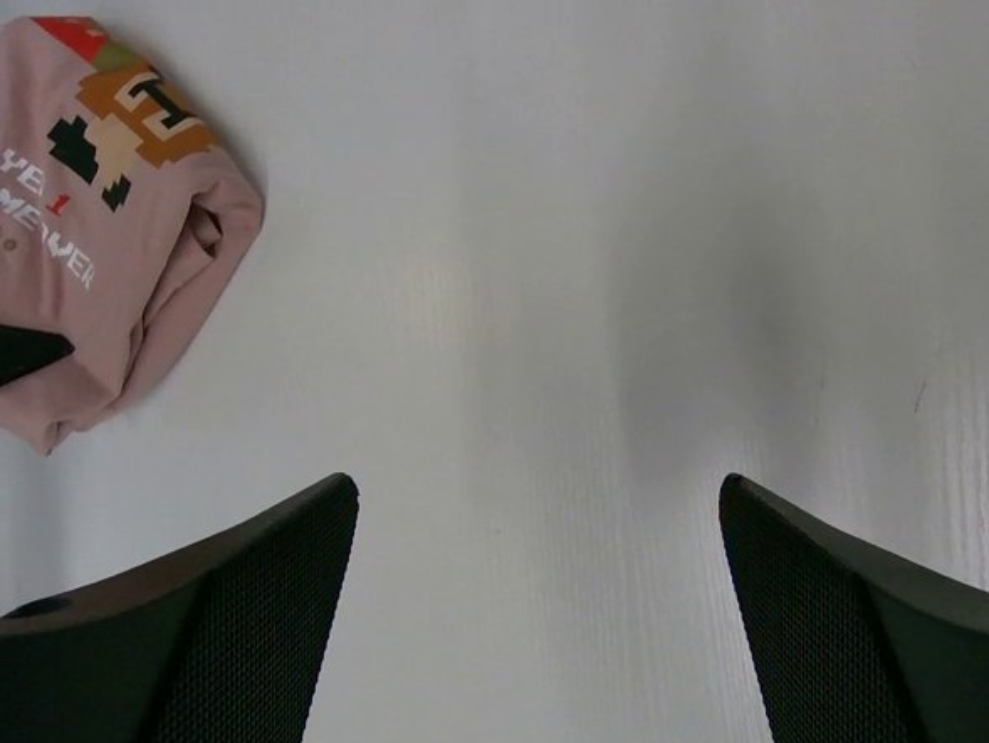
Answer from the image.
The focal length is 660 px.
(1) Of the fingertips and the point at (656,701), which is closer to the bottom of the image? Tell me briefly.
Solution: The point at (656,701) is closer to the bottom edge than the fingertips.
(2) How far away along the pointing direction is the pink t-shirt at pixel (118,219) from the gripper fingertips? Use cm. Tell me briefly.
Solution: 22.4 centimetres ahead.
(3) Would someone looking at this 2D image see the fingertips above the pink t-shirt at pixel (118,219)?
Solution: No.
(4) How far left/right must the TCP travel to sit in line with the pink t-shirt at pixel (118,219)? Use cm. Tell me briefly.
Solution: My estimate is 23.2 centimetres left.
